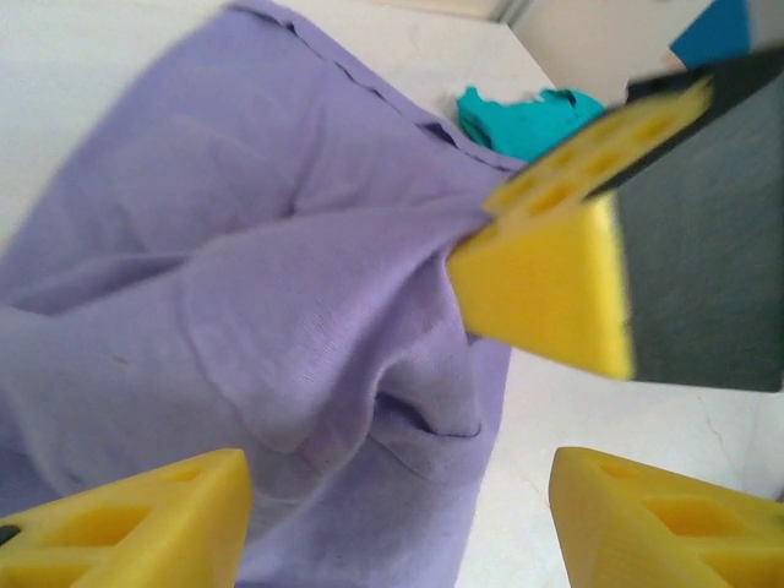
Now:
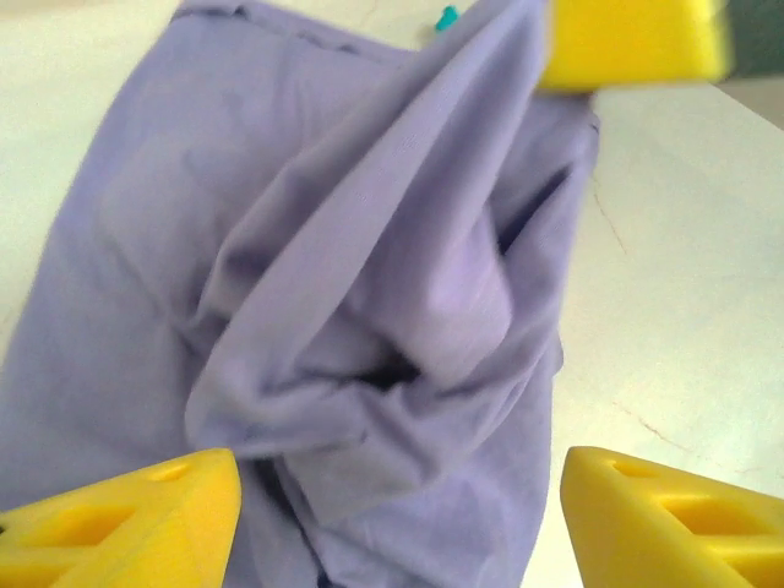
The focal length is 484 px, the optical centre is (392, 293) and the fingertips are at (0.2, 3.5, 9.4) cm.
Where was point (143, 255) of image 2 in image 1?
[152, 233]
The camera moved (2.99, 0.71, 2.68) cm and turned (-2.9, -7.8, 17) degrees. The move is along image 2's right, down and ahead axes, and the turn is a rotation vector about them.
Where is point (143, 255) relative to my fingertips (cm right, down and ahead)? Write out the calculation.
Same point in image 1: (152, 233)
Lens distortion: small
Without the rotation = (152, 233) rotated by (2.9, 7.8, -17) degrees = (218, 272)
Shift in x = 218 - 143 = 75 px
Pixels from centre = 218 - 392 = -174 px
Depth = (focal length · move right - pixels from centre · move ahead) / shift = (484 · 2.99 - (-174) · 2.68) / 75 = (1447.16 - (-466.32)) / 75 = 1913.48 / 75 = 25.5 cm
Right of the camera = (x - centre x) · depth / focal length = (143 - 392) · 25.5 / 484 = -13.1 cm
Down from the camera = (y - centre y) · depth / focal length = (255 - 293) · 25.5 / 484 = -2.0 cm
Offset = (right, down, depth) - fingertips = (-13.1, -2.0, 25.5) - (0.2, 3.5, 9.4) = (-13.3, -5.5, 16.1) cm
Between the fingers? no
